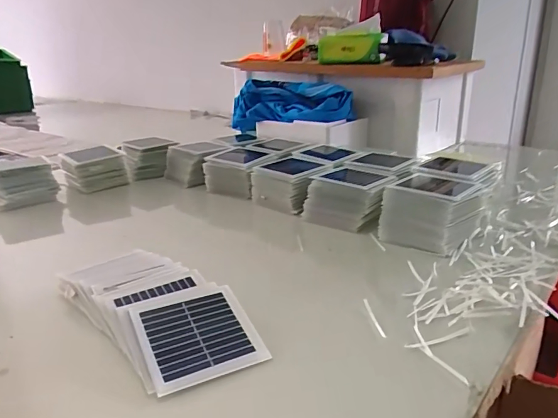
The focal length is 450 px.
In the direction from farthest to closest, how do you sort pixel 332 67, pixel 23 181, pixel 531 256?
pixel 332 67, pixel 23 181, pixel 531 256

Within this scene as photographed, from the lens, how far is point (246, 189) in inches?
30.82

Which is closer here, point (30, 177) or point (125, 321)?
point (125, 321)

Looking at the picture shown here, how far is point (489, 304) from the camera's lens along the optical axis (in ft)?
1.470

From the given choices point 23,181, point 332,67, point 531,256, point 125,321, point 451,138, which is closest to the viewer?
point 125,321

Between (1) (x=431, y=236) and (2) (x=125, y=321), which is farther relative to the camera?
(1) (x=431, y=236)

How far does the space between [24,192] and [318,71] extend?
2.130ft

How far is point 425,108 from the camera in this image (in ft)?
3.201

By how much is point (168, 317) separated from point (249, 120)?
0.700m

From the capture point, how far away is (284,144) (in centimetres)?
92.3

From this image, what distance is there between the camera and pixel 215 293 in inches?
16.99

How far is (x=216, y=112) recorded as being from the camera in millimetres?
1996

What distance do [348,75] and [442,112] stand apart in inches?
9.80

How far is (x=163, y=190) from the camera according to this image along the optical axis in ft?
3.101

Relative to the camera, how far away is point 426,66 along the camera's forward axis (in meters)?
0.873

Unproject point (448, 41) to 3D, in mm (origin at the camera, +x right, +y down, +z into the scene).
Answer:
(480, -474, 1275)

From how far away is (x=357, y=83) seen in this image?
1.003 m

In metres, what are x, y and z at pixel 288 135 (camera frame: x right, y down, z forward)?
(0.021, -0.156, 0.965)

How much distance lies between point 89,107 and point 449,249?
89.16 inches

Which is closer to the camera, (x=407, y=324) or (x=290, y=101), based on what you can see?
(x=407, y=324)

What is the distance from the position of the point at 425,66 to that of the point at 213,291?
0.660 metres

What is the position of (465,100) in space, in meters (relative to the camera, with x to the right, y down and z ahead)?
(0.475, -0.276, 1.152)

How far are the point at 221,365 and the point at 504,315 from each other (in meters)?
0.272
